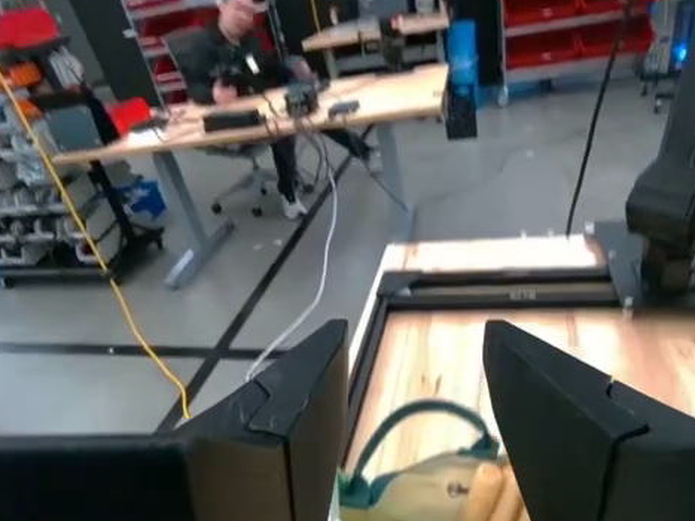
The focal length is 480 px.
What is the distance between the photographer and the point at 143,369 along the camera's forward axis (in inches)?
81.71

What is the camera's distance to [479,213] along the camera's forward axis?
2.59m

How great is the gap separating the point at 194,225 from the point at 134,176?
703mm

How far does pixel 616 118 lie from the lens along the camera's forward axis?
3.38 metres

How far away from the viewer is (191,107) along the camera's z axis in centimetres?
250.0

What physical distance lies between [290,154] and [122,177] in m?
1.01

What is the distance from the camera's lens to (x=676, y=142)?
19.57 inches

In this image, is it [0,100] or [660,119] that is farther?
[660,119]

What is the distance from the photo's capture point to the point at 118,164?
2.86 m

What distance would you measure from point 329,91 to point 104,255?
4.889 ft

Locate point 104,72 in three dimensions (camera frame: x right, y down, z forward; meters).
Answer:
(-2.416, -1.879, 4.924)

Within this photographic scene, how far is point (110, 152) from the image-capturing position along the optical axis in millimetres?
2173

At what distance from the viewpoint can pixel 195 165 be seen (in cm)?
409.0

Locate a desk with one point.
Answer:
[387,94]

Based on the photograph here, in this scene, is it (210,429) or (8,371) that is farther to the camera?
(8,371)

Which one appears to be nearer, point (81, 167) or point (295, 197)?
point (81, 167)

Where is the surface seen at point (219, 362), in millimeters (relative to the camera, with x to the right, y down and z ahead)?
(-524, 420, 2012)

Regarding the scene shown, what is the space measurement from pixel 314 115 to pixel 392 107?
1.059 ft
